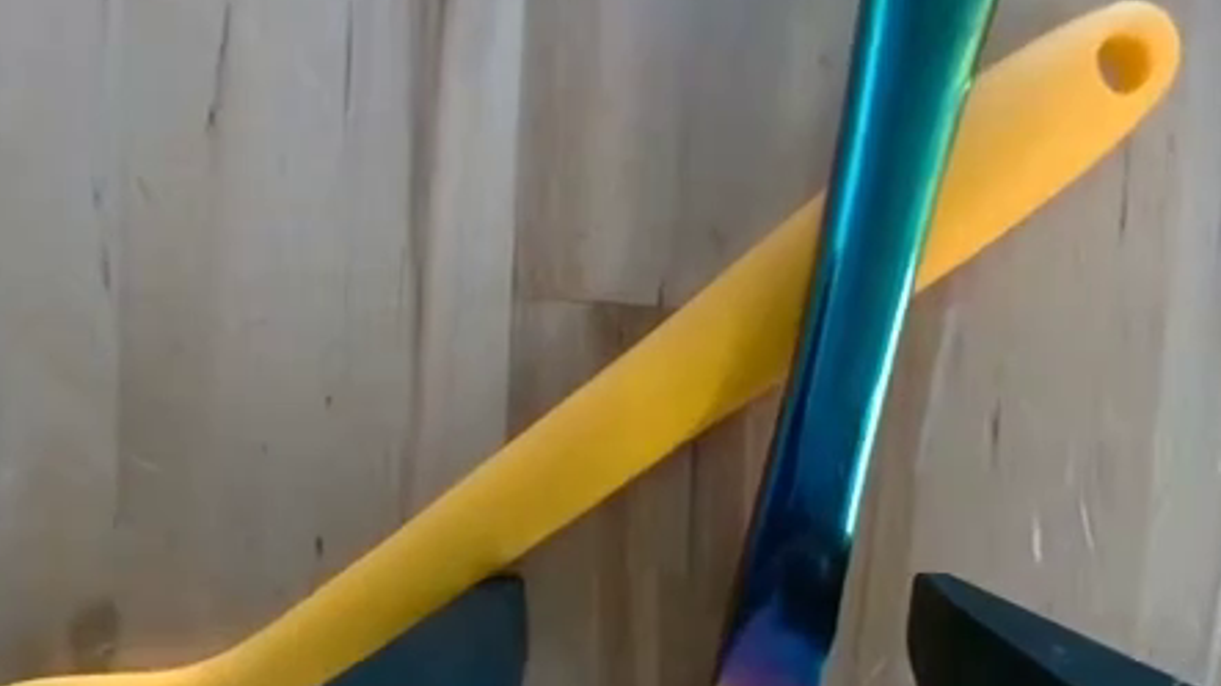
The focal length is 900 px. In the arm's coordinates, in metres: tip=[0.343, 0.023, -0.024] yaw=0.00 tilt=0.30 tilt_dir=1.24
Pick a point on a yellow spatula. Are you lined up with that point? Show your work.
Yellow spatula: at (571, 480)
Going straight down, the gripper lands at: (731, 603)
Error right in the picture ~ -0.019 m
Error up in the picture ~ 0.017 m
Picture right, in the arm's axes = (cos(yaw), sin(yaw)) = (cos(0.00), sin(0.00)) = (1.000, 0.000)
Picture up, in the arm's axes = (-sin(yaw), cos(yaw)) = (0.000, 1.000)
Move = error right * picture right + error up * picture up = -0.019 * (1.000, 0.000) + 0.017 * (0.000, 1.000) = (-0.019, 0.017) m
Goal = tip + move = (0.343, 0.023) + (-0.019, 0.017) = (0.324, 0.040) m
Length of the move = sqrt((-0.019)**2 + 0.017**2) = 0.025 m
Lined up (within 0.02 m)? 0.025 >= 0.02, so no
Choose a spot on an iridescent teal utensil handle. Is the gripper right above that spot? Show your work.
Iridescent teal utensil handle: at (833, 428)
Going straight down, the gripper lands at: (731, 603)
Error right in the picture ~ 0.008 m
Error up in the picture ~ 0.022 m
Picture right, in the arm's axes = (cos(yaw), sin(yaw)) = (cos(0.00), sin(0.00)) = (1.000, 0.000)
Picture up, in the arm's axes = (-sin(yaw), cos(yaw)) = (0.000, 1.000)
Move = error right * picture right + error up * picture up = 0.008 * (1.000, 0.000) + 0.022 * (0.000, 1.000) = (0.008, 0.022) m
Goal = tip + move = (0.343, 0.023) + (0.008, 0.022) = (0.351, 0.045) m
Length of the move = sqrt(0.008**2 + 0.022**2) = 0.023 m
Lined up (within 0.02 m)? 0.023 >= 0.02, so no
